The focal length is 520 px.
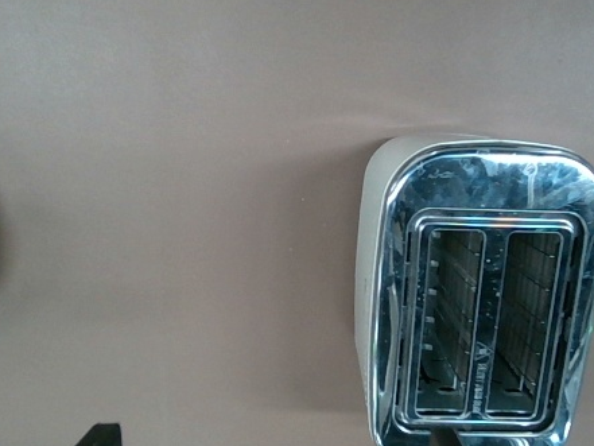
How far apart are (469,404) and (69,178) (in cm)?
42.5

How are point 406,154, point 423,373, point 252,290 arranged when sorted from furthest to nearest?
point 252,290 → point 423,373 → point 406,154

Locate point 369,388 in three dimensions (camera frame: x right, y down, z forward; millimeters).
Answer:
(54, 124, 382)

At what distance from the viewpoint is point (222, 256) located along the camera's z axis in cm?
53.9

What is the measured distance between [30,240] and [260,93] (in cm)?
28.1

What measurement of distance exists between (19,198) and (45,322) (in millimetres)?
134

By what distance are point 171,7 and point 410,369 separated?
383mm

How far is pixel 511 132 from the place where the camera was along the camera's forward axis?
505 millimetres

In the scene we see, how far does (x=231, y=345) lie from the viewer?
558 millimetres

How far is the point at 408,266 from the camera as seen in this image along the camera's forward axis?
35.1 cm

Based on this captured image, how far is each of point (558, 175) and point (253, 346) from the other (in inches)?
13.88

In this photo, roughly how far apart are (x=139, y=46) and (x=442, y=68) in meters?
0.286

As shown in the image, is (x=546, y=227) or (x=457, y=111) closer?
(x=546, y=227)

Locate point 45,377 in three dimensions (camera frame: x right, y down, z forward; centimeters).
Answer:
(-27.8, 17.1, 57.3)

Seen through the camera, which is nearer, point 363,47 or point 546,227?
point 546,227

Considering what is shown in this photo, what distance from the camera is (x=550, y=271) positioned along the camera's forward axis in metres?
0.356

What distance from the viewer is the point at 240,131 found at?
1.682 ft

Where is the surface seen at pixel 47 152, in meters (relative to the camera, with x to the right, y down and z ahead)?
(-0.245, -0.069, 0.524)

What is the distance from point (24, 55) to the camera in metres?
0.506

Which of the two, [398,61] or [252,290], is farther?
[252,290]

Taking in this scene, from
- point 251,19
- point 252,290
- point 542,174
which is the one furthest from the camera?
point 252,290

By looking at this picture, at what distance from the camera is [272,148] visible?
1.690 ft

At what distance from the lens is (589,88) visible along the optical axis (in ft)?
1.619
